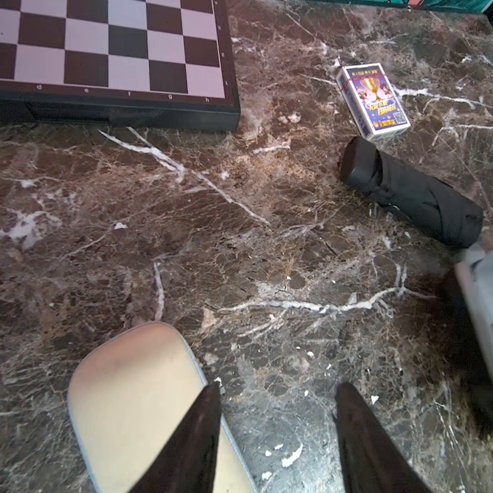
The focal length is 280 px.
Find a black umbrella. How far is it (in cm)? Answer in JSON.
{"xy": [412, 196], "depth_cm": 28.2}
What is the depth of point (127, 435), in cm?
15.8
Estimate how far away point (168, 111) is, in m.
0.249
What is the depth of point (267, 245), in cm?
26.4
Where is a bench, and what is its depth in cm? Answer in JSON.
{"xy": [100, 234], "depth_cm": 22.6}
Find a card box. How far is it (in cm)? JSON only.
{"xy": [374, 99], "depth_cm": 33.6}
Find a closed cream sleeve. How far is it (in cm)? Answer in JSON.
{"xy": [134, 384], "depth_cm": 16.6}
